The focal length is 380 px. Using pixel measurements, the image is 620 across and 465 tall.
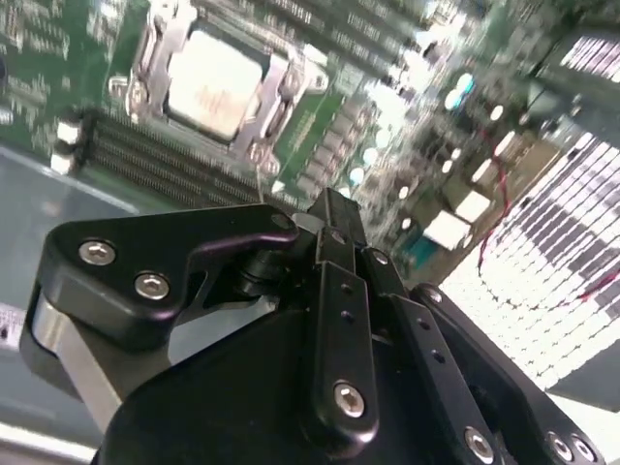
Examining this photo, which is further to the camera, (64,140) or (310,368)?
(64,140)

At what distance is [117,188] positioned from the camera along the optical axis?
23.9cm

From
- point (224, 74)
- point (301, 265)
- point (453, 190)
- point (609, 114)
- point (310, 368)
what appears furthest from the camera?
point (453, 190)

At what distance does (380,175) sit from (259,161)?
74 millimetres

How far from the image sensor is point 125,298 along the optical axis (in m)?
0.064

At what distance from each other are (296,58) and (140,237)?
0.153m

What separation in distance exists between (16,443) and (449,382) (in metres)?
0.136

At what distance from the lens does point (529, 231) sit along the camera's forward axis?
219 millimetres

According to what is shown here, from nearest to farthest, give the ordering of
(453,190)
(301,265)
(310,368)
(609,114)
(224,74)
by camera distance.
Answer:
(310,368), (301,265), (609,114), (224,74), (453,190)

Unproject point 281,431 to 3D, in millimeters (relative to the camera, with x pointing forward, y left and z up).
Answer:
(60, 4, -32)

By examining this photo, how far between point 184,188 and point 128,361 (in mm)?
185

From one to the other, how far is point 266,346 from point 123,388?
2.6 cm

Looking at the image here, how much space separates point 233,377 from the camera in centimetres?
6.5

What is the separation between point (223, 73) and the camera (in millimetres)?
197

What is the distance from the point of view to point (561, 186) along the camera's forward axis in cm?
22.8

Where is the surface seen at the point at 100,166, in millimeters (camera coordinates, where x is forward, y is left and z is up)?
(230, 126, 39)

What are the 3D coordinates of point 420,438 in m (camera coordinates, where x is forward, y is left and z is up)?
(0.070, -0.021, -0.038)

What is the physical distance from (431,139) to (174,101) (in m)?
0.145

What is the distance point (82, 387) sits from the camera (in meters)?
0.067

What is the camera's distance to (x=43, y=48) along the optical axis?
0.653ft

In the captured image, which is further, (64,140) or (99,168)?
(99,168)

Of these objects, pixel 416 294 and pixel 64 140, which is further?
pixel 64 140

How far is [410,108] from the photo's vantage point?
0.212m
